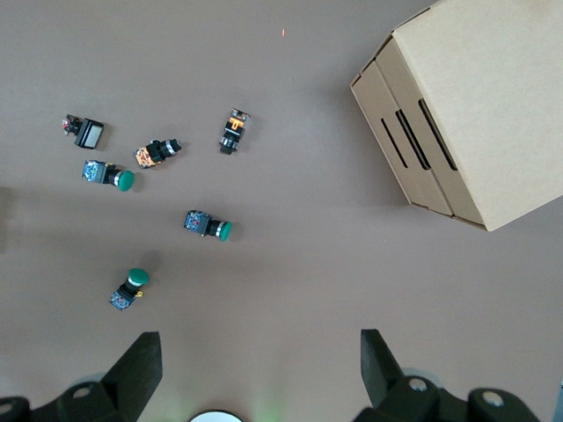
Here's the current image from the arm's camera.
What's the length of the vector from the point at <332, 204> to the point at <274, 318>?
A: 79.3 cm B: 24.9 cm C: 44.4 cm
B
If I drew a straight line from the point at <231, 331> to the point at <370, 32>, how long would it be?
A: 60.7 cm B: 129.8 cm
A
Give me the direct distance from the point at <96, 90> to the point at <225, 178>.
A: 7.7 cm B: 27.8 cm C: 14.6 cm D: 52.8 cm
B
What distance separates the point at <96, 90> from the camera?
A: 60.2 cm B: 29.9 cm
A
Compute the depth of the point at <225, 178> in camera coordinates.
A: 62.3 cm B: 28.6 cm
A
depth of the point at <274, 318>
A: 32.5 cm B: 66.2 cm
B
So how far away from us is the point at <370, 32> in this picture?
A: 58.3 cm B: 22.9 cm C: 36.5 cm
A
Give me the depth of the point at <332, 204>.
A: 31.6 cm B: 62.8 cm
B
